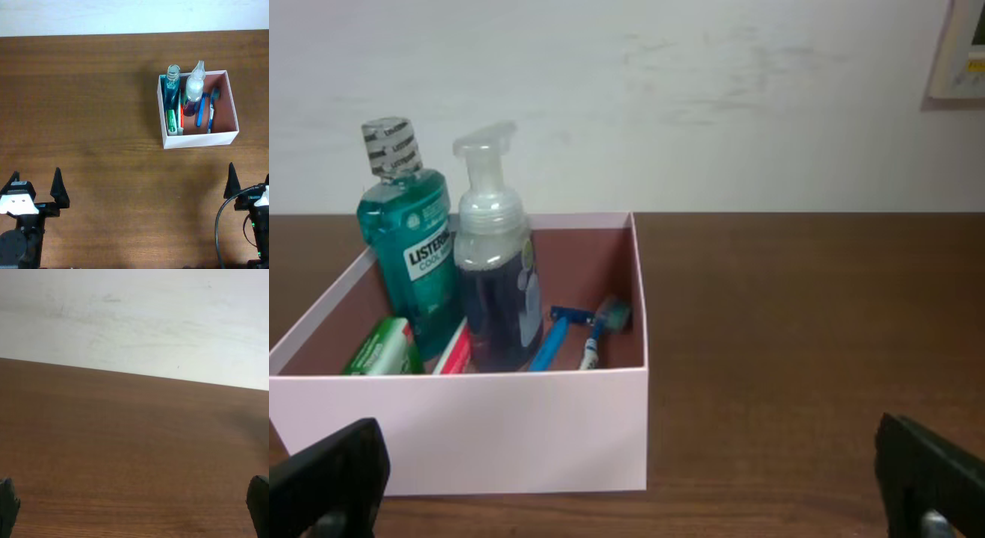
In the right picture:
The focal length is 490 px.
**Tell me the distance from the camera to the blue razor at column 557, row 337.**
~14.7 inches

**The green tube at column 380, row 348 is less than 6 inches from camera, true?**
No

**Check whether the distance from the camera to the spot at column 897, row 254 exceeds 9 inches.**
Yes

